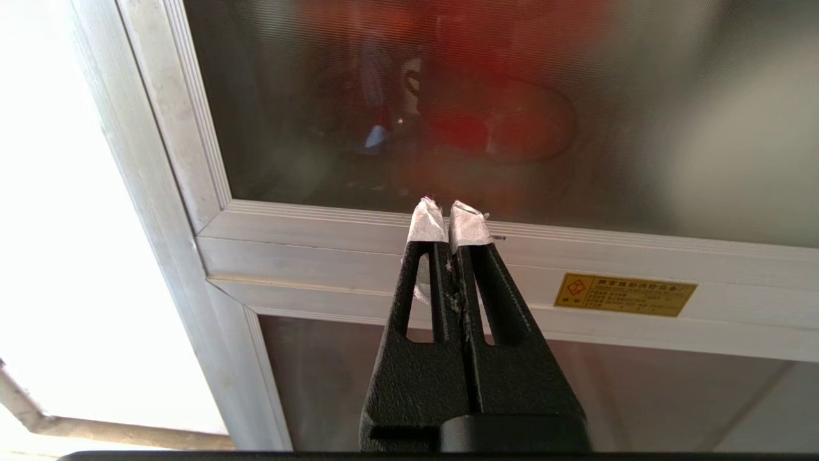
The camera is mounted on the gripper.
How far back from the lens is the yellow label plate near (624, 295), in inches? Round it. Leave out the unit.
12
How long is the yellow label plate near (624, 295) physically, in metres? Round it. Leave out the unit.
0.09
